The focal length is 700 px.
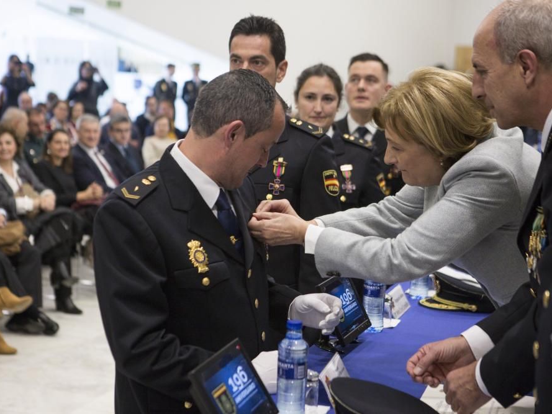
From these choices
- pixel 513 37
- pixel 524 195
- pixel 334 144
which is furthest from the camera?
pixel 334 144

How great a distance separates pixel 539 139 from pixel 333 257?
918 centimetres

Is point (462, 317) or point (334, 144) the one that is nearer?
point (462, 317)

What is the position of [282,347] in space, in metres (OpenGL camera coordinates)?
(0.01, -0.33, -1.64)

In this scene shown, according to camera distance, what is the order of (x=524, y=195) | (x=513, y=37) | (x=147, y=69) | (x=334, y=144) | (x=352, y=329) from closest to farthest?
1. (x=513, y=37)
2. (x=524, y=195)
3. (x=352, y=329)
4. (x=334, y=144)
5. (x=147, y=69)

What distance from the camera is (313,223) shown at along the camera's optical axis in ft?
7.44

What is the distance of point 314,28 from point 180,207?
9069mm

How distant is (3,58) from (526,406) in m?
10.1

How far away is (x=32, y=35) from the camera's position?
1089 cm

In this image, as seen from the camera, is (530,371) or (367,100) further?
(367,100)

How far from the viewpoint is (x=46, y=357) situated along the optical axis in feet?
15.1

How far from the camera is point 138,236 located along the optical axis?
1543mm

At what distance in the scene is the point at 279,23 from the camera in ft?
32.2

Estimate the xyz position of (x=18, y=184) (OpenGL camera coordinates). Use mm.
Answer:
(-2142, 186, -5807)

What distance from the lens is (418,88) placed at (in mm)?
1937

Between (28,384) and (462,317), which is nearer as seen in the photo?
(462,317)

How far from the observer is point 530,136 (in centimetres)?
1007

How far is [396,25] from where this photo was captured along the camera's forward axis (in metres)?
11.5

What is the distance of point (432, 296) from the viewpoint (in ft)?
9.94

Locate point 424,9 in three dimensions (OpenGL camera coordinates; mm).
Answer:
(2582, 3436, -12243)

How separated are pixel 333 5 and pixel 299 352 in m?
9.56

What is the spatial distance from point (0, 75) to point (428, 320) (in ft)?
30.3

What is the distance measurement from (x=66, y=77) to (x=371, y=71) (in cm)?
789
